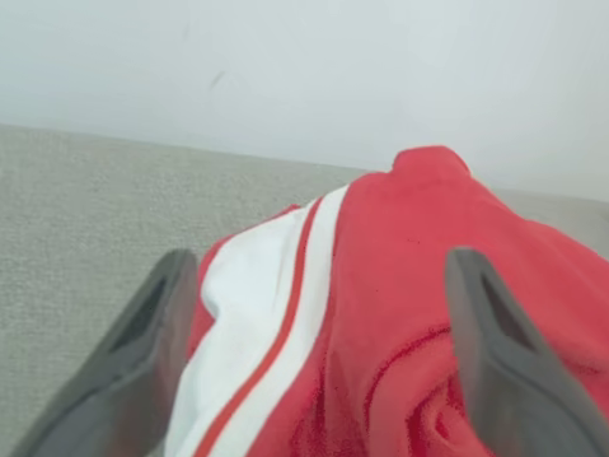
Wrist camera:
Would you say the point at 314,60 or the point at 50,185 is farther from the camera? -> point at 314,60
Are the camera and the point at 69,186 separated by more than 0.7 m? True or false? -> false
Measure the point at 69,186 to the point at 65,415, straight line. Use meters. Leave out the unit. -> 0.262
